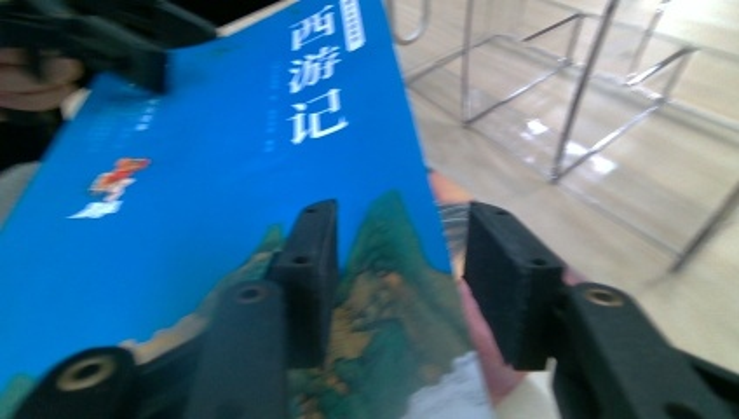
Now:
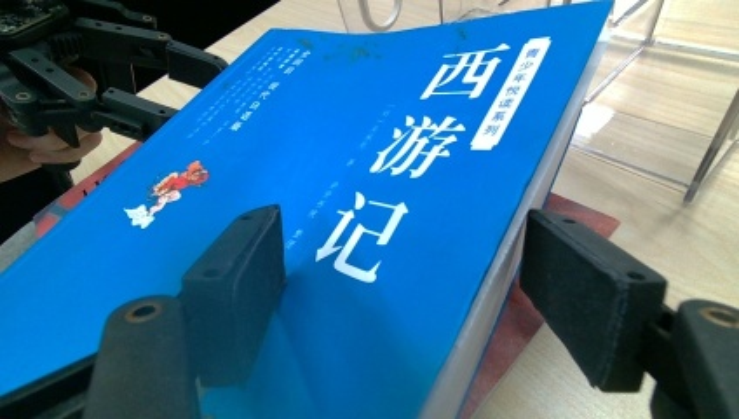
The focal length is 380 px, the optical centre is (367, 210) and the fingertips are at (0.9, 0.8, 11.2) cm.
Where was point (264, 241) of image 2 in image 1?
[265, 271]
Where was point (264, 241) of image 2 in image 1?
[265, 271]
